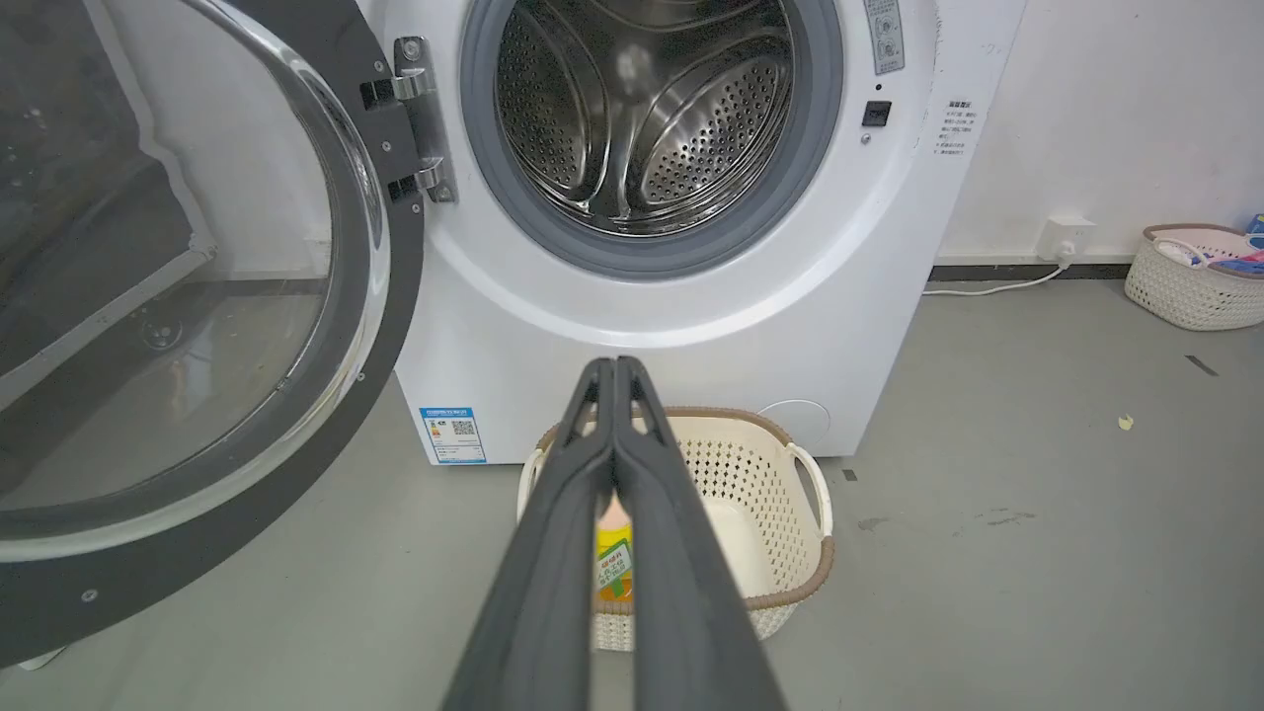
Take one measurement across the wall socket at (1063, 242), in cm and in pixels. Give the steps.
Physical size ≈ 10.1 cm
Edge pixels: (1055, 261), (1075, 217)
Apparent size = sqrt((1075 - 1055)^2 + (261 - 217)^2) = 48 px
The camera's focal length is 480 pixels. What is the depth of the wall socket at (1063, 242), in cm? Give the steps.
Depth = focal length * physical size / apparent size = 480 * 10.1 / 48 = 101.0 cm
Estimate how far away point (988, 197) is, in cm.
101.1
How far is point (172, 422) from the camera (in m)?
0.30
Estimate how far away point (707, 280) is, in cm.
53.0
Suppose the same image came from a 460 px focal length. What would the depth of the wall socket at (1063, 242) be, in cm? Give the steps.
Depth = focal length * physical size / apparent size = 460 * 10.1 / 48 = 96.8 cm
